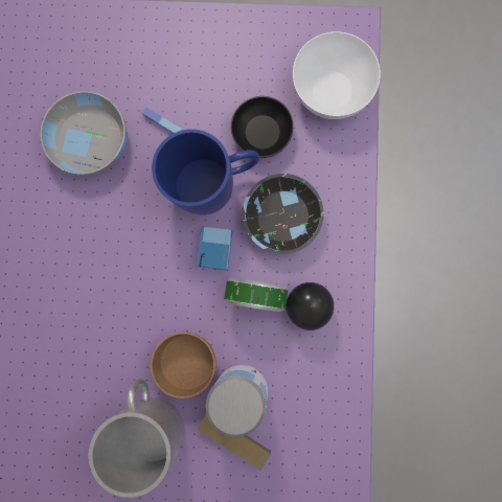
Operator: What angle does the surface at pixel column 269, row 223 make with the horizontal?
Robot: about 0°
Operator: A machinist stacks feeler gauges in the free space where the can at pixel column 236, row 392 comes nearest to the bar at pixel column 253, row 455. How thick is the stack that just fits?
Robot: about 0.5 inches
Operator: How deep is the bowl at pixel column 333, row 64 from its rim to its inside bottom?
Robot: about 2.3 inches
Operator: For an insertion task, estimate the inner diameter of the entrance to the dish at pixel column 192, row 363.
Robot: about 3.3 inches
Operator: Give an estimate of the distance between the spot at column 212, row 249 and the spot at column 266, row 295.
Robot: about 4.8 inches
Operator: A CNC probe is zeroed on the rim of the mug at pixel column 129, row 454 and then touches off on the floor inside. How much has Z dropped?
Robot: about 4.3 inches
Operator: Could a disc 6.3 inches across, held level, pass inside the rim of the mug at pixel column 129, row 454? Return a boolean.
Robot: false
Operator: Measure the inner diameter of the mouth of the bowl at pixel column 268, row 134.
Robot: about 3.4 inches
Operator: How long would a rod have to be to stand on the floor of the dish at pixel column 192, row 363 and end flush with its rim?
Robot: about 1.4 inches
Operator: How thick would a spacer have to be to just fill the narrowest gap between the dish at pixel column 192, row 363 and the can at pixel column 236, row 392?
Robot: about 0.3 inches
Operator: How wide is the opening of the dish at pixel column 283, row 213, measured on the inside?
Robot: about 4.2 inches
